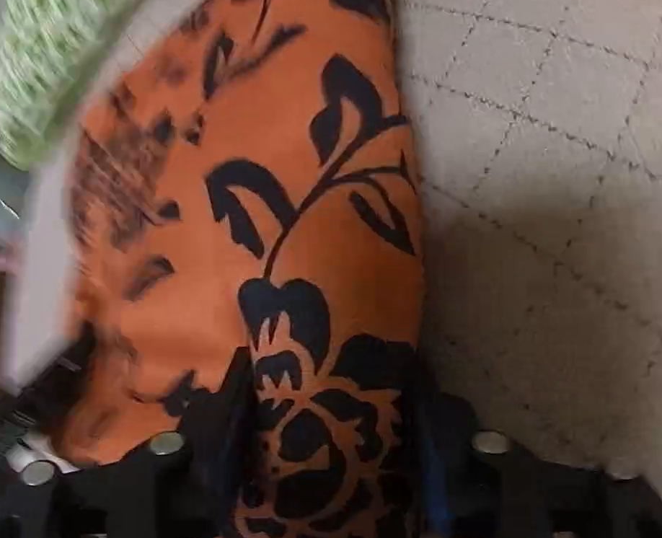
Any cloth in view? Write 1 for yes and 0 for no.
Answer: 1
